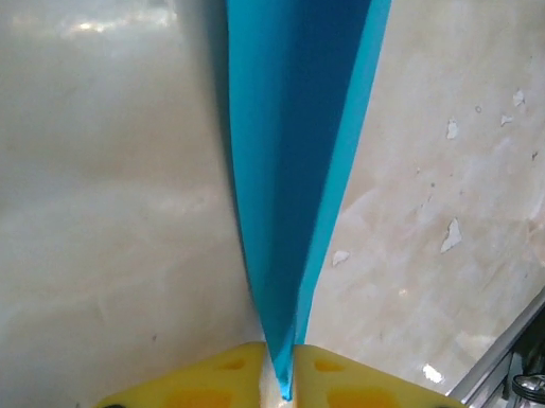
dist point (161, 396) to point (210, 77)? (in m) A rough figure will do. 0.05 meters
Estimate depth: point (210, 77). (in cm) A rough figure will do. 7 centimeters
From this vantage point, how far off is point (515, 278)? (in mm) 225 millimeters
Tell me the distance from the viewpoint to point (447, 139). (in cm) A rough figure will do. 13 centimeters
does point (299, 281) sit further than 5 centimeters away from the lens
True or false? true
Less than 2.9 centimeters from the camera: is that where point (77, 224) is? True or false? false
